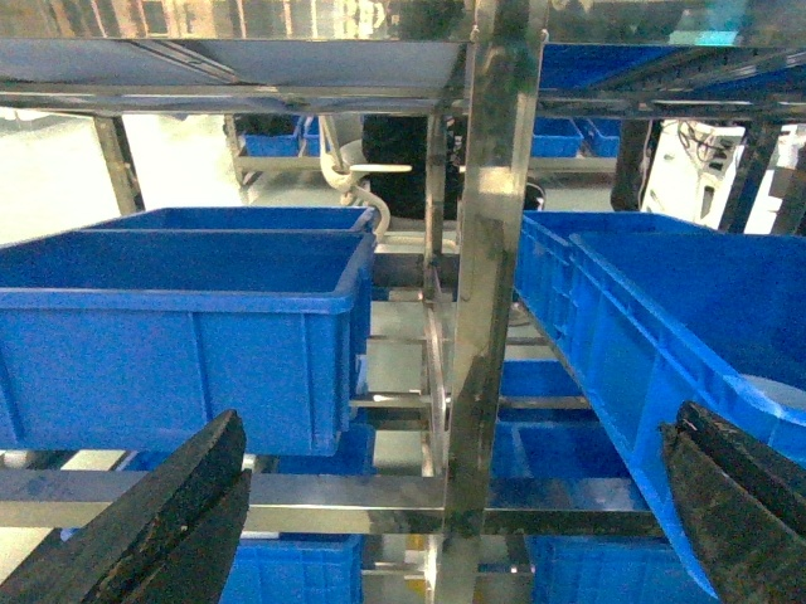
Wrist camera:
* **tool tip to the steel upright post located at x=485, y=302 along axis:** 23.6 cm
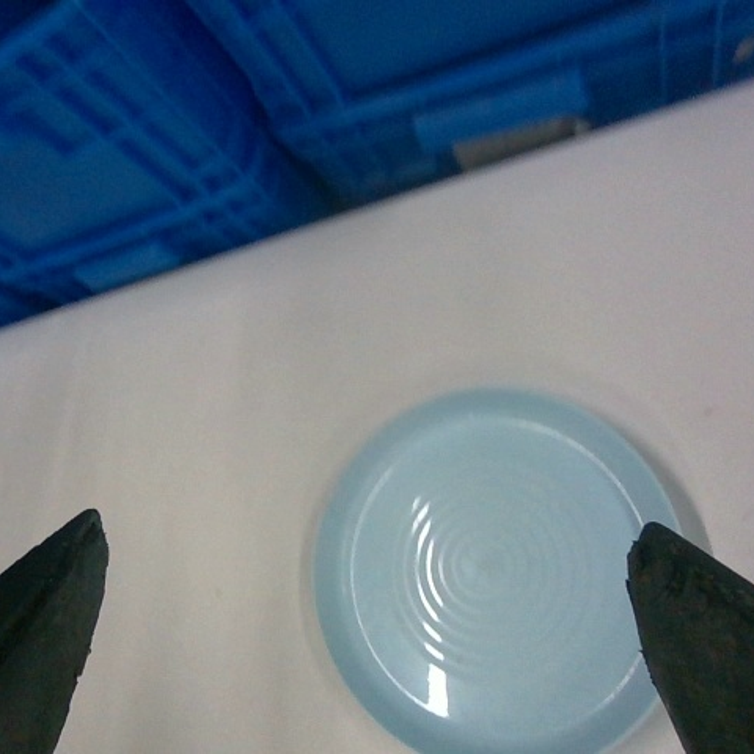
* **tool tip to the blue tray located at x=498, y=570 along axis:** 15.5 cm
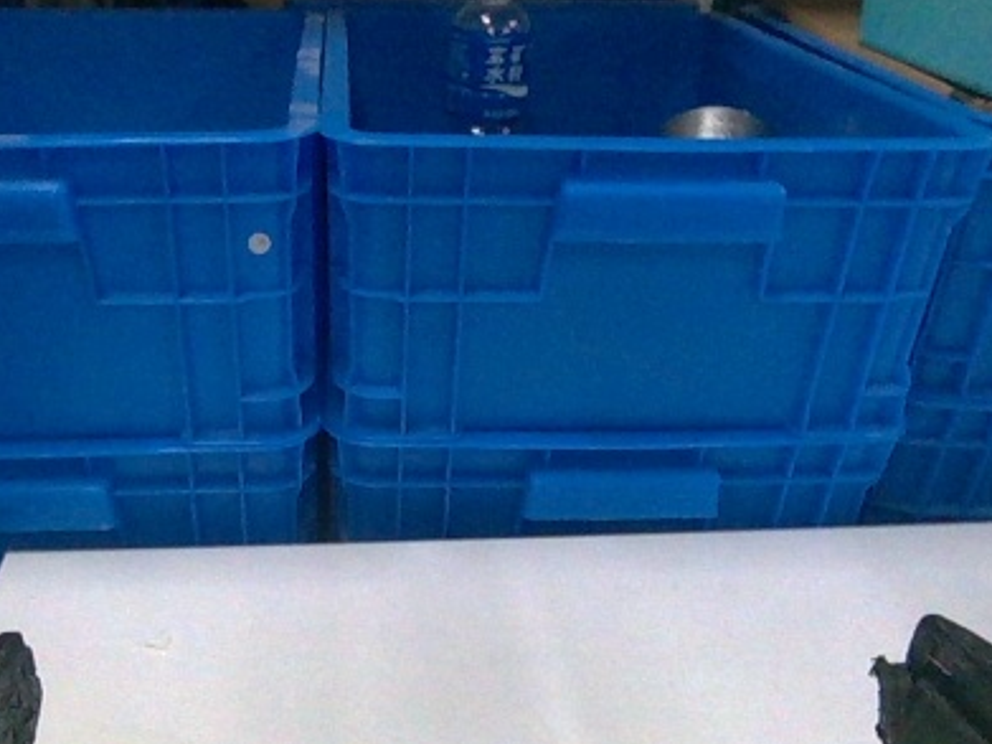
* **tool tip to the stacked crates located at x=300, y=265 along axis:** 39.2 cm
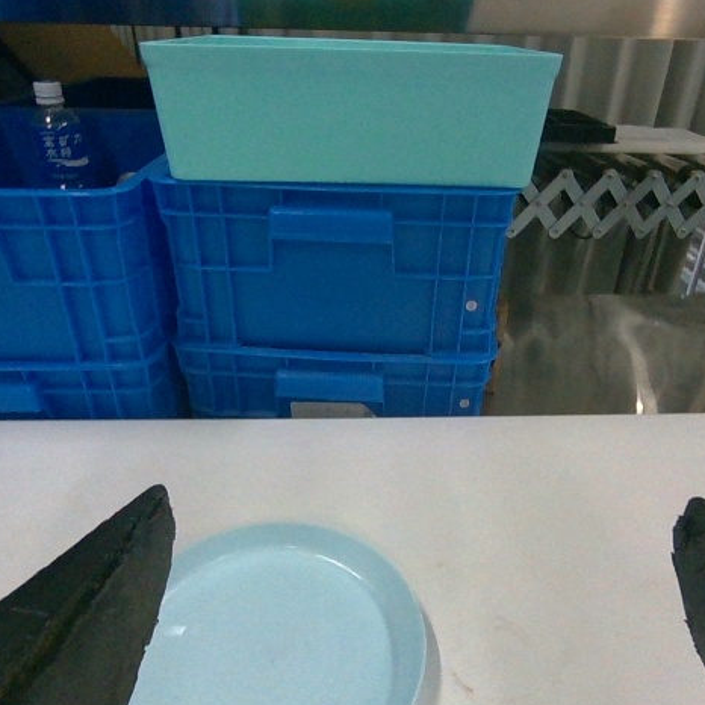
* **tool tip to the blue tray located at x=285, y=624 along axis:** 16.7 cm
